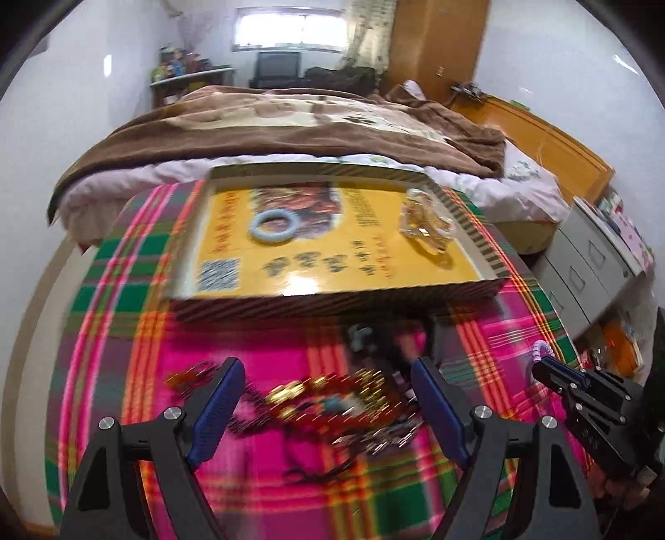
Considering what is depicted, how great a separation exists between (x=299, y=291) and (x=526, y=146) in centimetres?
171.5

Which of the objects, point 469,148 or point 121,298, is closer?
point 121,298

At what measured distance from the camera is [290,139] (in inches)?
23.46

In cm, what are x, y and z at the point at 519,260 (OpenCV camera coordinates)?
(29.1, -4.7, 31.1)

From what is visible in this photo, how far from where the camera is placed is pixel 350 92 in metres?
1.742

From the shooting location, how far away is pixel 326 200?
0.315m

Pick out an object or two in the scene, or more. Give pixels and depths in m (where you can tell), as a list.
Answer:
- pale blue ring [274,224]
- shallow yellow box [341,266]: 0.241 m

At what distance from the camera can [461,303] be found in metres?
0.237

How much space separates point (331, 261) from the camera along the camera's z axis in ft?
0.796

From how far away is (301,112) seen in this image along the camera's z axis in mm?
840

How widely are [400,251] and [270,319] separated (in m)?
0.157

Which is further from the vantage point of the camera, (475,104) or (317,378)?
(475,104)

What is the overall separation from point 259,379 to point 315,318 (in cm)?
6.7

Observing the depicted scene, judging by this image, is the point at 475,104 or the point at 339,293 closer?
the point at 339,293

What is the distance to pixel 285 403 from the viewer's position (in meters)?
0.150

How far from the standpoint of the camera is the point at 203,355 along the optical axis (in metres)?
0.170

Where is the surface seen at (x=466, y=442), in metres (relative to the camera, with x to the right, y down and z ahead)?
(0.042, 0.047, 0.061)

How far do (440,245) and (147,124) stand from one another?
83.7 centimetres
